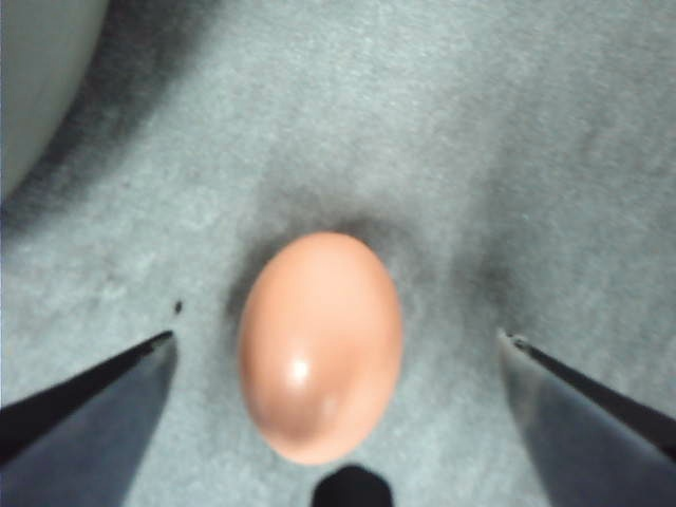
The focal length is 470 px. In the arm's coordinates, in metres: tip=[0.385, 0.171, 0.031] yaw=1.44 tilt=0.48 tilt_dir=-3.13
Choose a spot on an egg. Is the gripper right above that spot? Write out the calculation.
Egg: at (320, 346)
Going straight down, the gripper lands at: (346, 343)
Error right in the image ≈ -0.004 m
Error up in the image ≈ 0.001 m
Image right, in the arm's axes = (cos(yaw), sin(yaw)) = (cos(1.44), sin(1.44)) = (0.130, 0.991)
Image up, in the arm's axes = (-sin(yaw), cos(yaw)) = (-0.991, 0.130)
Move = error right * image right + error up * image up = -0.004 * (0.130, 0.991) + 0.001 * (-0.991, 0.130) = (-0.002, -0.004) m
Target = tip + move = (0.385, 0.171) + (-0.002, -0.004) = (0.383, 0.167) m
Distance to move = sqrt((-0.002)^2 + (-0.004)^2) = 0.004 m
Lined up (within 0.02 m)? 0.004 < 0.02, so yes
